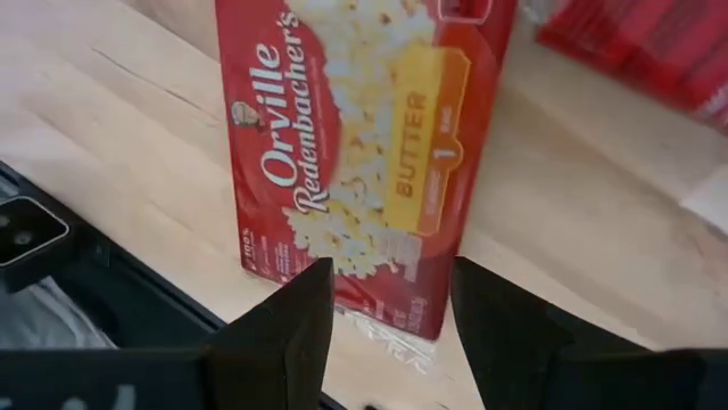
What distance separates the spot at <513, 345> from the camera? Reply in plain English.
Answer:
The photo places the spot at <513, 345> at a depth of 2.8 inches.
Tell me the distance from the viewpoint to the spot at <256, 58>. Reply in plain English.
Answer:
In camera coordinates, the spot at <256, 58> has a depth of 4.9 inches.
How far from the spot at <411, 228> is the spot at <513, 345>? Reply in plain English.
Answer:
Straight-line distance, the spot at <513, 345> to the spot at <411, 228>: 2.4 inches.
What is the depth value of the spot at <411, 228>? Reply in plain English.
Answer:
The camera sees the spot at <411, 228> at a depth of 5.0 inches.
The spot at <91, 256> from the spot at <256, 58>, distance? Reply in plain English.
Answer:
The distance separating the spot at <91, 256> and the spot at <256, 58> is roughly 7.9 inches.
Compute the depth of the spot at <718, 142> in camera coordinates. Reply in plain English.
Answer:
The scene depth at the spot at <718, 142> is 4.1 inches.
does the spot at <91, 256> sit further than 6 inches away from the lens
Answer:
Yes
I'm wondering how far the spot at <718, 142> is from the spot at <222, 34>. Reply in plain English.
Answer:
A straight line from the spot at <222, 34> to the spot at <718, 142> would be 6.2 inches long.
